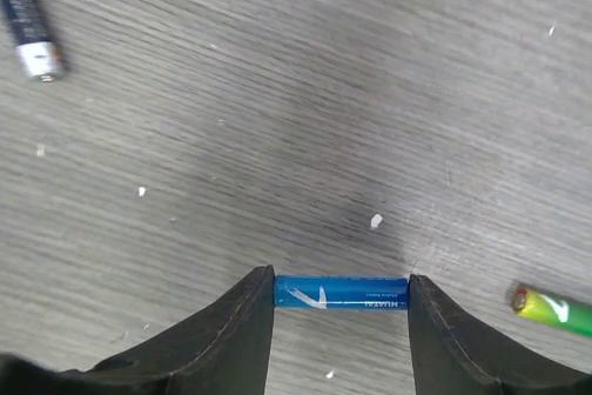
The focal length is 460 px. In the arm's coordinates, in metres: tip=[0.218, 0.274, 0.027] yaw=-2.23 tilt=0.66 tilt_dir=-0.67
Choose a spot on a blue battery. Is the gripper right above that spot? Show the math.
Blue battery: pixel (375, 293)
Spot straight below the gripper: (340, 283)
Error right in the image ~ 0.010 m
Error up in the image ~ -0.002 m
Image right, in the arm's axes = (cos(yaw), sin(yaw)) = (cos(-2.23), sin(-2.23)) = (-0.612, -0.790)
Image up, in the arm's axes = (-sin(yaw), cos(yaw)) = (0.790, -0.612)
Move = error right * image right + error up * image up = 0.010 * (-0.612, -0.790) + (-0.002) * (0.790, -0.612) = (-0.008, -0.007) m
Goal = tip + move = (0.218, 0.274) + (-0.008, -0.007) = (0.210, 0.267) m
Length of the move = sqrt((-0.008)**2 + (-0.007)**2) = 0.011 m
Lined up (within 0.02 m)? 0.011 < 0.02, so yes
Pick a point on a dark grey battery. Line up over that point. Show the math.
Dark grey battery: pixel (38, 54)
Spot straight below the gripper: (340, 283)
Error right in the image ~ -0.090 m
Error up in the image ~ 0.070 m
Image right, in the arm's axes = (cos(yaw), sin(yaw)) = (cos(-2.23), sin(-2.23)) = (-0.612, -0.790)
Image up, in the arm's axes = (-sin(yaw), cos(yaw)) = (0.790, -0.612)
Move = error right * image right + error up * image up = -0.090 * (-0.612, -0.790) + 0.070 * (0.790, -0.612) = (0.110, 0.028) m
Goal = tip + move = (0.218, 0.274) + (0.110, 0.028) = (0.328, 0.302) m
Length of the move = sqrt(0.110**2 + 0.028**2) = 0.114 m
Lined up before the move (within 0.02 m)? 0.114 >= 0.02, so no
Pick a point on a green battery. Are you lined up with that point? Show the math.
Green battery: pixel (555, 310)
Spot straight below the gripper: (340, 283)
Error right in the image ~ 0.075 m
Error up in the image ~ -0.014 m
Image right, in the arm's axes = (cos(yaw), sin(yaw)) = (cos(-2.23), sin(-2.23)) = (-0.612, -0.790)
Image up, in the arm's axes = (-sin(yaw), cos(yaw)) = (0.790, -0.612)
Move = error right * image right + error up * image up = 0.075 * (-0.612, -0.790) + (-0.014) * (0.790, -0.612) = (-0.057, -0.051) m
Goal = tip + move = (0.218, 0.274) + (-0.057, -0.051) = (0.161, 0.223) m
Length of the move = sqrt((-0.057)**2 + (-0.051)**2) = 0.076 m
Lined up (within 0.02 m)? 0.076 >= 0.02, so no
